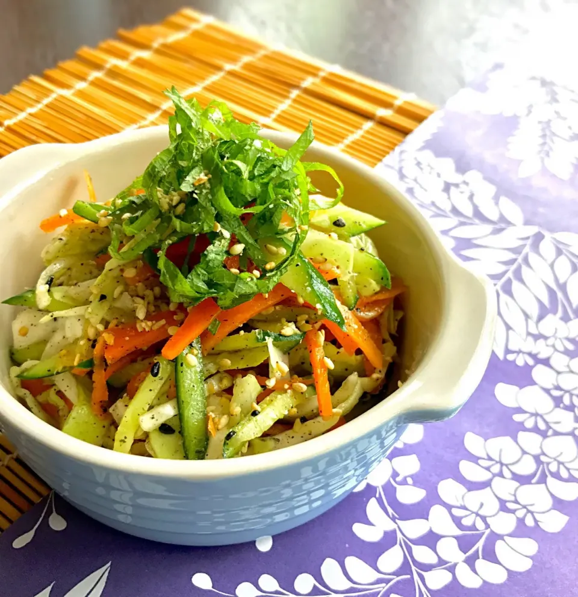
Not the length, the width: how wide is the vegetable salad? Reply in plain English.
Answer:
I'd put it at 11.8 cm.
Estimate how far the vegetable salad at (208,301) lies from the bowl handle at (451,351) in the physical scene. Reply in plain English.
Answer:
Around 7.4 cm, point to point.
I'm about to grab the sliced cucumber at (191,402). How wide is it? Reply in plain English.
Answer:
0.8 cm wide.
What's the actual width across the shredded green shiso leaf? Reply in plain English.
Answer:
It measures about 6.8 cm.
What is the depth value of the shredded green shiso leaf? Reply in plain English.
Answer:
I'd estimate 29.9 cm.
